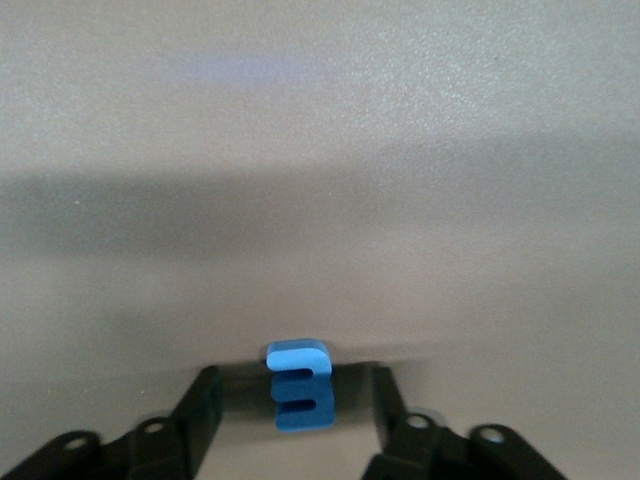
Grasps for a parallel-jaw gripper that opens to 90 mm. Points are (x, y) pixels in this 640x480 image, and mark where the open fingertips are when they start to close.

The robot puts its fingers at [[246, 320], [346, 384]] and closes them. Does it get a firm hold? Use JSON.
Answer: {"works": false, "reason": "slips"}

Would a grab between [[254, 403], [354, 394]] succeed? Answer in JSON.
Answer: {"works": true}

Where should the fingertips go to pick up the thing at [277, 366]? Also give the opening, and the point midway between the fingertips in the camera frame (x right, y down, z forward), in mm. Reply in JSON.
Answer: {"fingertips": [[244, 389], [359, 375]], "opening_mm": 46, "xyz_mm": [-8, 56, 153]}

